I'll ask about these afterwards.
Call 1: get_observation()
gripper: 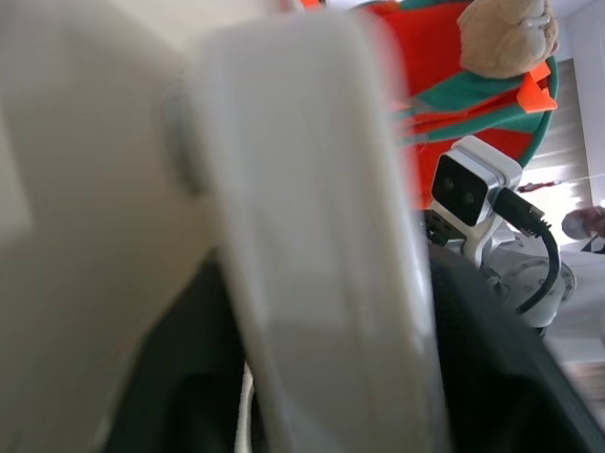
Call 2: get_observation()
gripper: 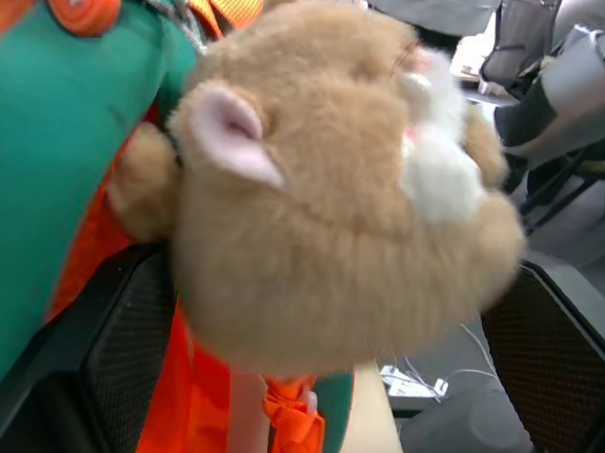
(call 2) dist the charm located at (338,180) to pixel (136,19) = 2.2 in.
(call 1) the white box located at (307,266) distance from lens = 2.4 in.
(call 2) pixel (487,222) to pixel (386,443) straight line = 9.2 in.
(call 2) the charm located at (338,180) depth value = 2.7 in.
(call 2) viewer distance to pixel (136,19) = 3.3 in.
